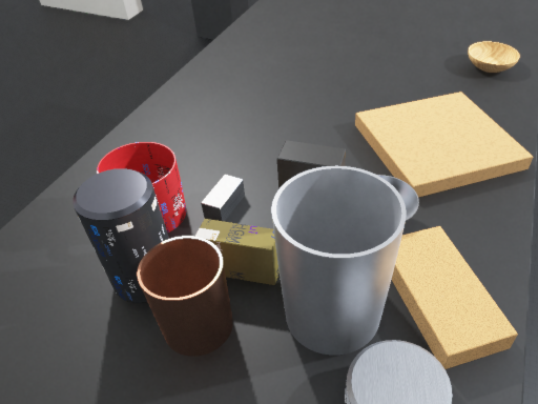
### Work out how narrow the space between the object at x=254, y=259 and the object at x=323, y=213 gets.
0.019 m

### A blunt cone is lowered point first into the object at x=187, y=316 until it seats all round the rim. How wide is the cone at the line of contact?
0.065 m

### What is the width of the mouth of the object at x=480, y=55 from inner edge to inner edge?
0.081 m

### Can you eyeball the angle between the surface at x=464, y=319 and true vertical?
90 deg

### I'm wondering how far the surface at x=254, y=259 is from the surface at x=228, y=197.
0.112 m

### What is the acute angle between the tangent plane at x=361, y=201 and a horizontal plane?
88 deg

